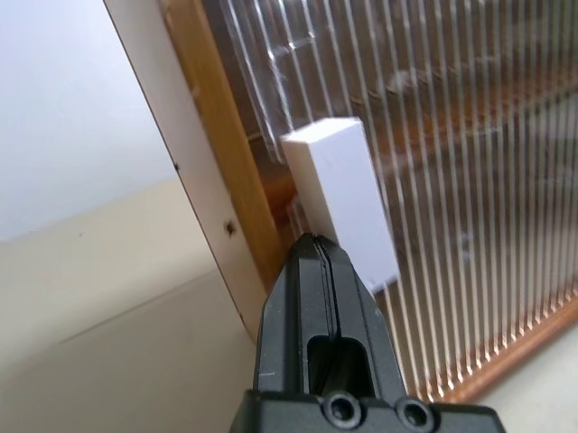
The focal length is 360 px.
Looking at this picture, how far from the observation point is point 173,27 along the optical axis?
8.0cm

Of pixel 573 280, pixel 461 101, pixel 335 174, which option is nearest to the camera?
pixel 335 174

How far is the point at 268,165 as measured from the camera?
0.098 metres

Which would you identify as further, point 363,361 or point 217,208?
point 217,208

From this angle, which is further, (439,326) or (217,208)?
(439,326)

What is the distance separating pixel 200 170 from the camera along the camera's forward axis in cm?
11.6

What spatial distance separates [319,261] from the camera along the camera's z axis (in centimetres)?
8.5

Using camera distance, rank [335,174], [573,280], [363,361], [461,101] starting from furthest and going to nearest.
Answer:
1. [573,280]
2. [461,101]
3. [335,174]
4. [363,361]

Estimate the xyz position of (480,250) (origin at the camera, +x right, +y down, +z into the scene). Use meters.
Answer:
(0.082, 0.014, 0.151)

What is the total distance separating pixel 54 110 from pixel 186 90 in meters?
0.524

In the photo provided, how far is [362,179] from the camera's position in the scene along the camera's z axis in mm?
96

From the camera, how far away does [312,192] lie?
3.75 inches

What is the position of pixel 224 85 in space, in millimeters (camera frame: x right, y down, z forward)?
(-15, -32, 86)

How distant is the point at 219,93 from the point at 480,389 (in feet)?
0.581

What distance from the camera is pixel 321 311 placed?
0.071 meters

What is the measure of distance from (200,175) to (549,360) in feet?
0.623

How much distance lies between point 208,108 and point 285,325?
0.178 feet

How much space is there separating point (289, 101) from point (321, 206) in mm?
30

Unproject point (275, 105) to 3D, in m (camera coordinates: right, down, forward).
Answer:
(-0.004, -0.030, 0.095)

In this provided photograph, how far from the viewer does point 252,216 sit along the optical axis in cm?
9.7

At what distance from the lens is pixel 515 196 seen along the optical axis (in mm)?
150

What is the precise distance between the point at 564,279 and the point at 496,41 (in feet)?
0.432

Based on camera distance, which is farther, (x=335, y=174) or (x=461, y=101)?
(x=461, y=101)
